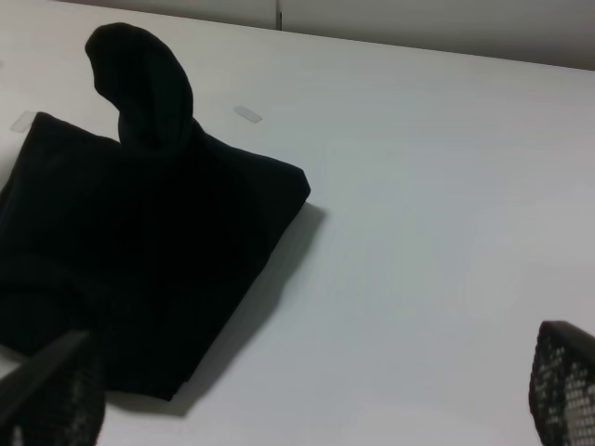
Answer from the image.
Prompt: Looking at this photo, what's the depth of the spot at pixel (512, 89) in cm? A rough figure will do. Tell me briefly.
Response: About 60 cm from the camera.

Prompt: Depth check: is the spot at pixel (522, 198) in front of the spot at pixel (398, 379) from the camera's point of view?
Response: Nope

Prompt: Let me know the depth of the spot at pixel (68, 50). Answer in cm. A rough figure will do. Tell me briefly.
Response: Roughly 60 cm from the viewpoint.

